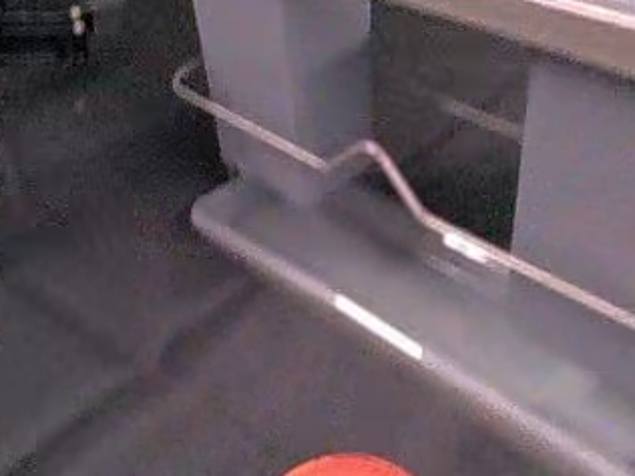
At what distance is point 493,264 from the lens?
1.101 feet

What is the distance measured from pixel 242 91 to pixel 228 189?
7.5 cm

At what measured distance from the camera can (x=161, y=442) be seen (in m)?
0.30

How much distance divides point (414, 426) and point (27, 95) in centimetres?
33.5

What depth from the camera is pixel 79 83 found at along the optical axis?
49.8cm

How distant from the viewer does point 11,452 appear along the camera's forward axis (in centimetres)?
29.8

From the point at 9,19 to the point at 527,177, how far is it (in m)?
0.24

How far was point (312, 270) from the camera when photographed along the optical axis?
34.8 centimetres

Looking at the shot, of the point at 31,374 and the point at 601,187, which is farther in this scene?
the point at 31,374

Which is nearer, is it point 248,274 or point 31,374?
point 31,374

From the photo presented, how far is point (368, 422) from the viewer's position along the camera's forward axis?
29.8cm

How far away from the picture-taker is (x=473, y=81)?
477 millimetres

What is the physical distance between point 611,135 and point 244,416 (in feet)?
0.57

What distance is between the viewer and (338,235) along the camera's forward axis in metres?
0.36

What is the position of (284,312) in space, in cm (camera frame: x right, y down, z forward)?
(-1.5, 3.2, 34.2)

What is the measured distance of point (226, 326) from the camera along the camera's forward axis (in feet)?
1.11

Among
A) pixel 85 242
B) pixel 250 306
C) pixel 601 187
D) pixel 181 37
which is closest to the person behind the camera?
pixel 601 187

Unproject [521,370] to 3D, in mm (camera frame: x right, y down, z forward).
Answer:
(74, 49, 297)

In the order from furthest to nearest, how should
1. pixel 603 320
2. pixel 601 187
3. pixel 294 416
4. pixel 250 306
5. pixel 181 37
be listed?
pixel 181 37
pixel 250 306
pixel 294 416
pixel 603 320
pixel 601 187

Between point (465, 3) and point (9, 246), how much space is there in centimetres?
27.2

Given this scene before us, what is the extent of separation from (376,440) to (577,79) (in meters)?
0.15

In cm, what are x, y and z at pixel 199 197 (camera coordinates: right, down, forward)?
(-6.1, -2.1, 40.3)
